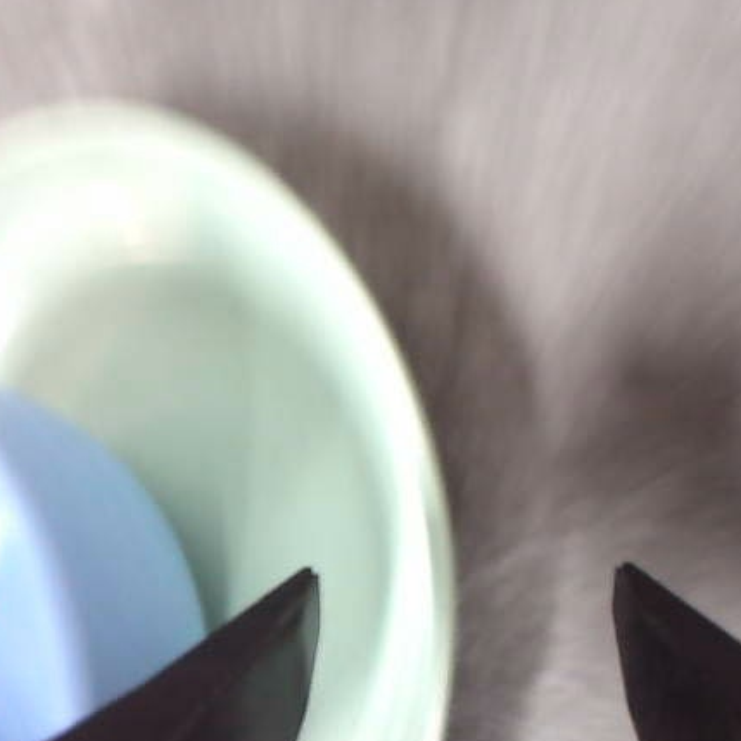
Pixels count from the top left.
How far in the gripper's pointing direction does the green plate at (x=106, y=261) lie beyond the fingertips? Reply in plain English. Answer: Close to 3.9 in.
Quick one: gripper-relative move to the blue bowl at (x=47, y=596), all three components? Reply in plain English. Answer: The fingertips need to go 2.7 in left, 0.1 in down and 0.1 in forward.
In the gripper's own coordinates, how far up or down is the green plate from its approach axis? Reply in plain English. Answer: I'd say 1.3 in up.
